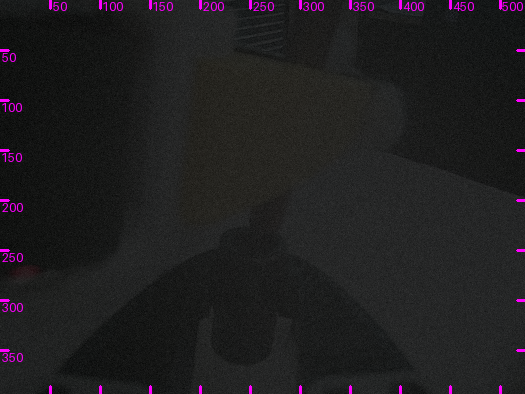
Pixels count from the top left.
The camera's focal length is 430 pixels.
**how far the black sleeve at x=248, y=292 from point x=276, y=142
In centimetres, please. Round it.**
Roughly 6 cm.

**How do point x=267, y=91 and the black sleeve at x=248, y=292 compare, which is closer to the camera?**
Point x=267, y=91.

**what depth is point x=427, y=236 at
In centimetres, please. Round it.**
Roughly 35 cm.

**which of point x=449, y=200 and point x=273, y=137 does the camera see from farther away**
Point x=449, y=200.

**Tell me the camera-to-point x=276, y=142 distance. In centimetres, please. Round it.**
Roughly 7 cm.

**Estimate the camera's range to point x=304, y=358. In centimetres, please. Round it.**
Roughly 9 cm.

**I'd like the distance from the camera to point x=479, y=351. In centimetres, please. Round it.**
Roughly 25 cm.

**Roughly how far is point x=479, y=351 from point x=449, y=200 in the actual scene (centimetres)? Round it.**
Roughly 18 cm.

